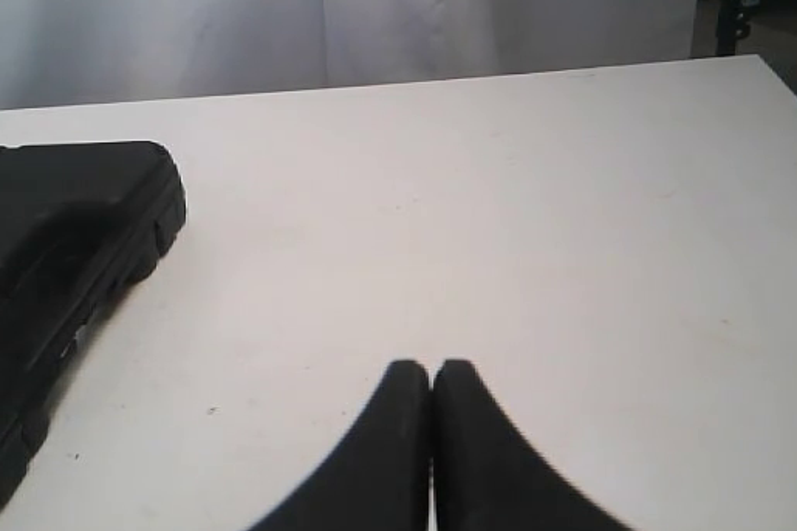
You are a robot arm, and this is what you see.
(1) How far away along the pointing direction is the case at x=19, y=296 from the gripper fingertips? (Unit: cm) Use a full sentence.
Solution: The forward distance from the fingertips along the approach axis to the case at x=19, y=296 is 24.9 cm.
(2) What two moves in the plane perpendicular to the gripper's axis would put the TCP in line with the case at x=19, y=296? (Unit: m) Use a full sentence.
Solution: To center the case at x=19, y=296 on the tool axis, the gripper moves 0.196 m to the left and 0.081 m down.
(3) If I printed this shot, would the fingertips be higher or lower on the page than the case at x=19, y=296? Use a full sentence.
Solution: In the shot, the fingertips appear lower than the case at x=19, y=296.
